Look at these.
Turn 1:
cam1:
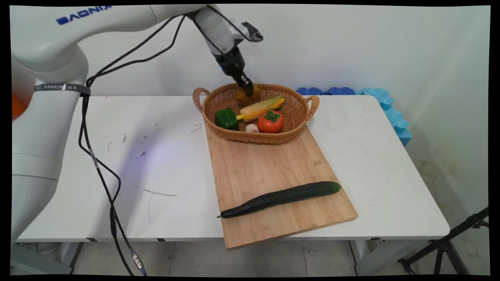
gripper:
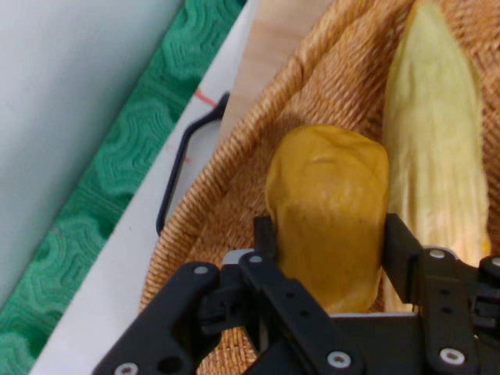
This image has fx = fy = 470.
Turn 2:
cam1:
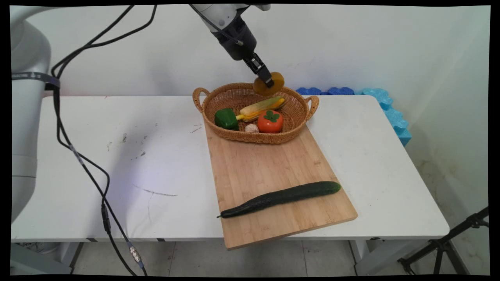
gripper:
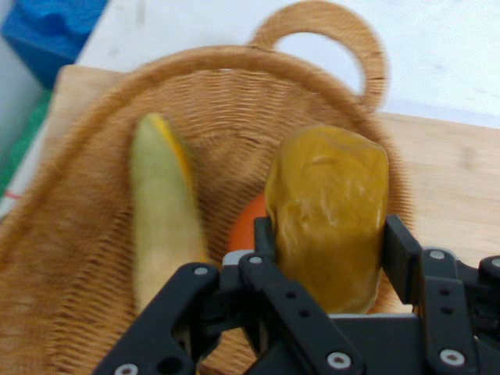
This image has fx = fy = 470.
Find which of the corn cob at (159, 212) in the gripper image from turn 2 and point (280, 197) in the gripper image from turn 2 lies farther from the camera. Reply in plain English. From the camera's viewpoint, the farther of the corn cob at (159, 212) in the gripper image from turn 2 and point (280, 197) in the gripper image from turn 2 is the corn cob at (159, 212) in the gripper image from turn 2.
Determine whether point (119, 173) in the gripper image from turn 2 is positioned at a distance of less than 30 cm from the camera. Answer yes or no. no
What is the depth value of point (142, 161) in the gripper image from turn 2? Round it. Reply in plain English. Along the camera's viewing axis, point (142, 161) in the gripper image from turn 2 is 35 cm out.
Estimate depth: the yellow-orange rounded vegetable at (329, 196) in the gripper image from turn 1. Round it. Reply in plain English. The camera is separated from the yellow-orange rounded vegetable at (329, 196) in the gripper image from turn 1 by 18 cm.
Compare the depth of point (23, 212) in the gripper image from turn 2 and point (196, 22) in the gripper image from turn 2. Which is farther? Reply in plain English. Of point (23, 212) in the gripper image from turn 2 and point (196, 22) in the gripper image from turn 2, the one sitting further away is point (196, 22) in the gripper image from turn 2.
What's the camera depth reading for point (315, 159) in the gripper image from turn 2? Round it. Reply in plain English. From the lens, point (315, 159) in the gripper image from turn 2 is about 18 cm away.
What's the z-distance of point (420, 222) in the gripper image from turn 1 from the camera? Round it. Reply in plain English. The z-distance from the camera to point (420, 222) in the gripper image from turn 1 is 22 cm.
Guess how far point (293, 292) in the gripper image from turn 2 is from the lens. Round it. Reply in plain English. Point (293, 292) in the gripper image from turn 2 sits 12 cm from the camera.
